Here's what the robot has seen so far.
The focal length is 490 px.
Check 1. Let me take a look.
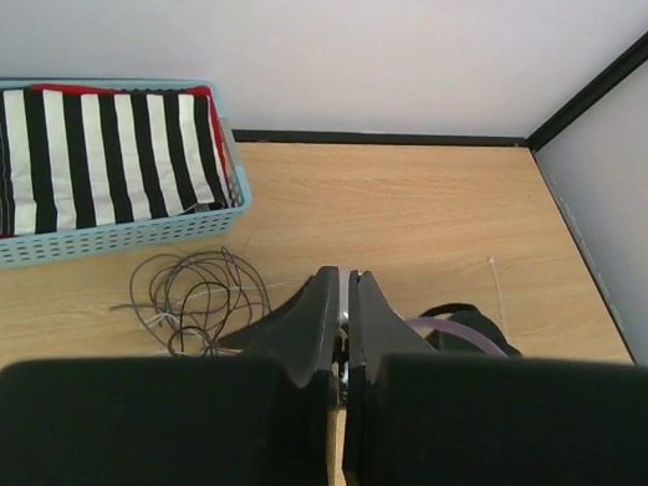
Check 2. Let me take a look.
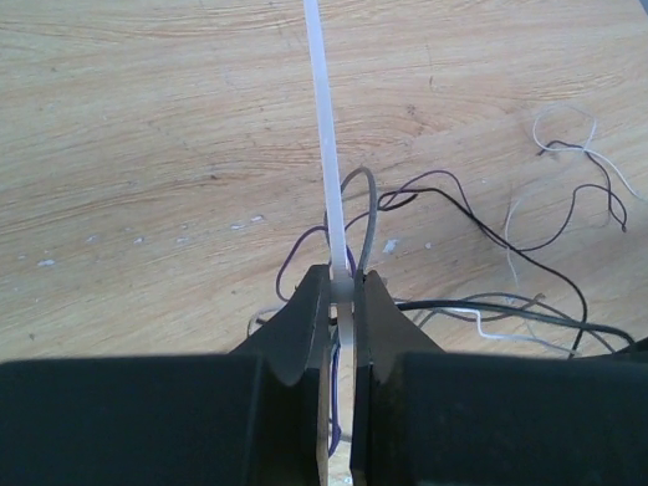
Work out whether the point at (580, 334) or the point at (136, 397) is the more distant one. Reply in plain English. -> Of the two, the point at (580, 334) and the point at (136, 397), the farther is the point at (580, 334).
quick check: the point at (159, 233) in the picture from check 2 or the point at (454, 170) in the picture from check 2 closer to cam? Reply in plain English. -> Between the point at (159, 233) in the picture from check 2 and the point at (454, 170) in the picture from check 2, the one closer to the camera is the point at (159, 233) in the picture from check 2.
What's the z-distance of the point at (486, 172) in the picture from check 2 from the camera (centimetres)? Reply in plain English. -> Seen from the camera, the point at (486, 172) in the picture from check 2 lies at a depth of 43.8 centimeters.
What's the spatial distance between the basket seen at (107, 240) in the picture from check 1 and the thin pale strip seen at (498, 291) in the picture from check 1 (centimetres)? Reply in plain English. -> The thin pale strip seen at (498, 291) in the picture from check 1 lies at a distance from the basket seen at (107, 240) in the picture from check 1 of about 59.0 centimeters.
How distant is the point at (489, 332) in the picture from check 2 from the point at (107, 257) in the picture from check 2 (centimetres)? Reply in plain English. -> From the point at (107, 257) in the picture from check 2 to the point at (489, 332) in the picture from check 2 it is 28.8 centimeters.
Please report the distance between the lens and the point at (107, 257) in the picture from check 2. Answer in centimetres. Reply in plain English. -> The picture puts the point at (107, 257) in the picture from check 2 at a depth of 30.6 centimeters.
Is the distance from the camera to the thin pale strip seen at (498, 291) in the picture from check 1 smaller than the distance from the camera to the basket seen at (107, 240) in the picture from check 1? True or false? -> False
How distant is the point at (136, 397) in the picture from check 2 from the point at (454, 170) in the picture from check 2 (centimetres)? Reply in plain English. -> The distance from the point at (454, 170) in the picture from check 2 to the point at (136, 397) in the picture from check 2 is 41.8 centimeters.
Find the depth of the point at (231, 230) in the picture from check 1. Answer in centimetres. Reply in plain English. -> Measured from the camera, the point at (231, 230) in the picture from check 1 is 67.8 centimeters away.
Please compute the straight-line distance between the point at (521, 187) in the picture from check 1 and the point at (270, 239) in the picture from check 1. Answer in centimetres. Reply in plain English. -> The point at (521, 187) in the picture from check 1 and the point at (270, 239) in the picture from check 1 are 53.3 centimeters apart.
